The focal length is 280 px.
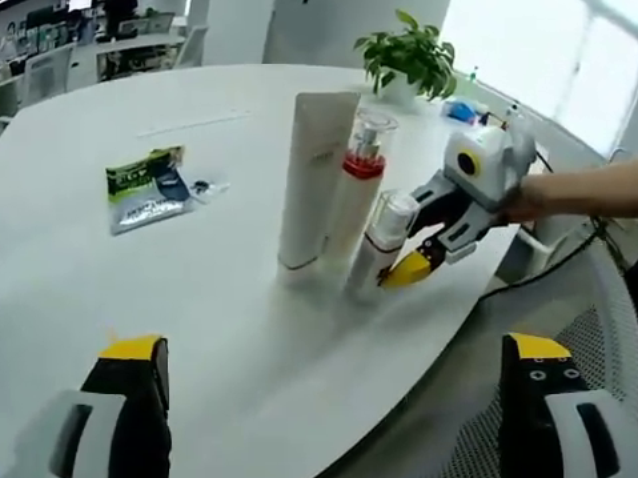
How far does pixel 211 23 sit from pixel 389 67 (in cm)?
234.2

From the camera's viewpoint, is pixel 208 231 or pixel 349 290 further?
pixel 208 231

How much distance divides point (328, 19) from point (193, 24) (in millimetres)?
1507

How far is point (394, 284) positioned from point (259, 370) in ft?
0.470

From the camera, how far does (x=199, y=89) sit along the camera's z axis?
2.261 ft

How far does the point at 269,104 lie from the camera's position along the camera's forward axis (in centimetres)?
66.5

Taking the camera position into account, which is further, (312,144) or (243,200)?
(243,200)

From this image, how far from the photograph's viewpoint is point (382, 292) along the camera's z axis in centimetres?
29.9

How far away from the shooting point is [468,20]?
1576mm

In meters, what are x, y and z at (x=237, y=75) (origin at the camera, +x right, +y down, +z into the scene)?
(-0.304, -0.583, 0.868)

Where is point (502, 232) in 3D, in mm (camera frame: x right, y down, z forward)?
(332, -5, 435)

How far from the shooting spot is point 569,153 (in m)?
1.424

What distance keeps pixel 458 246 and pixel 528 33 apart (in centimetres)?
239.7

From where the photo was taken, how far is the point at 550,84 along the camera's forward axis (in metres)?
1.355

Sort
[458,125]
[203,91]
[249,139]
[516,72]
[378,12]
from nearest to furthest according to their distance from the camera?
[249,139] < [203,91] < [458,125] < [516,72] < [378,12]

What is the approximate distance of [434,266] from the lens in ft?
0.806

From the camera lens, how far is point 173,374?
0.192 m
